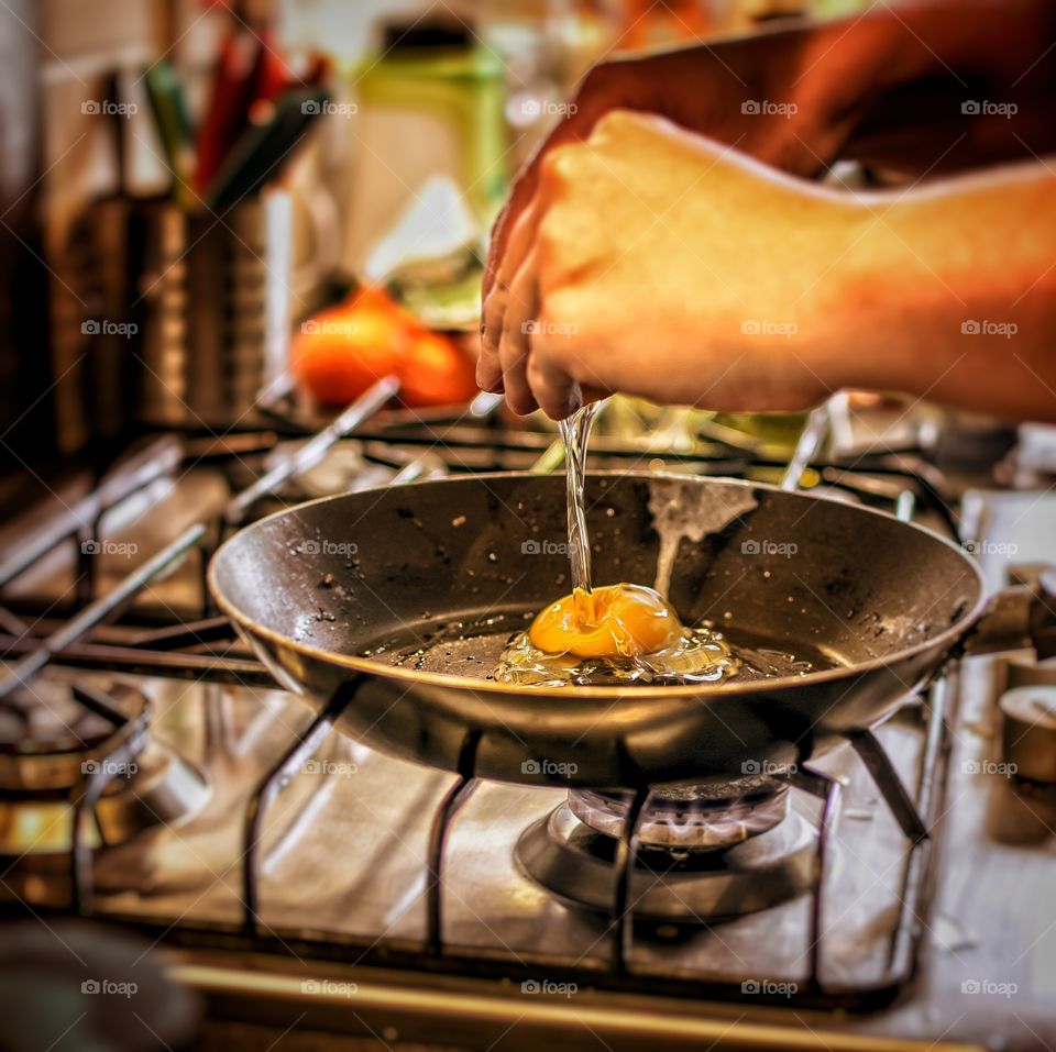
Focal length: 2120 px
### Next: overall length of the raw egg at (613, 643). (in centimetres)
around 7.2 cm

### Tell me how far into the scene the frying pan at (517, 566) sits, measured from the camera. (in centimetres)
I'd estimate 77.8 cm.

### Checking: how far is the raw egg at (613, 643) from the frying pan at (517, 566), in centimetres?
approx 9.4 cm

### camera to the raw egg at (613, 643) distance pls
(in centimetres)
Looks like 69.3 cm.

